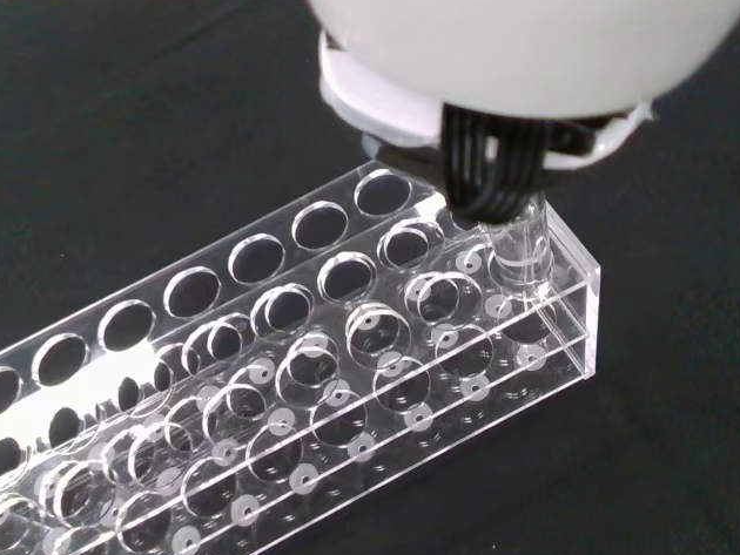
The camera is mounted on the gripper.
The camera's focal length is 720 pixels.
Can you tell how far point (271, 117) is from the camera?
Close to 0.378 m.
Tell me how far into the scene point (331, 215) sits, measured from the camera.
The camera is 0.249 m from point (331, 215).
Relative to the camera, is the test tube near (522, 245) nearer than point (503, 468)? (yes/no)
yes
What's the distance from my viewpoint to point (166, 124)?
I'd say 0.395 m.
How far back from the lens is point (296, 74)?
Somewhere near 0.391 m.
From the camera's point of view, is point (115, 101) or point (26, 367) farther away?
My answer is point (115, 101).
